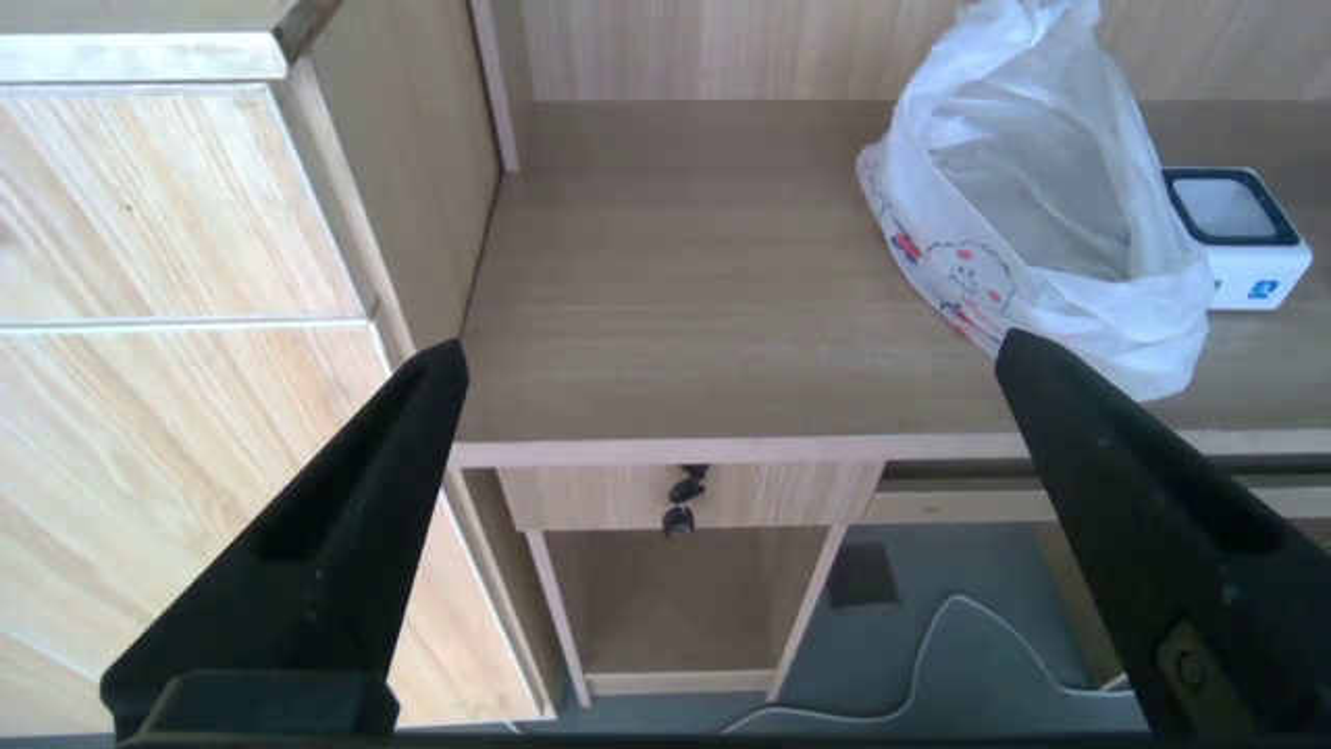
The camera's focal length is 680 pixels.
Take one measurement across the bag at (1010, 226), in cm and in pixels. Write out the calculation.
Actual size ≈ 21.7 cm
Opposite edges: (905, 274), (1159, 160)
Size in the image = √((1159 - 905)² + (274 - 160)²) = 278 px
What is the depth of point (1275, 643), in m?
0.068
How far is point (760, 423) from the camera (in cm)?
46.8
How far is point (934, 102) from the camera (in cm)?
56.6
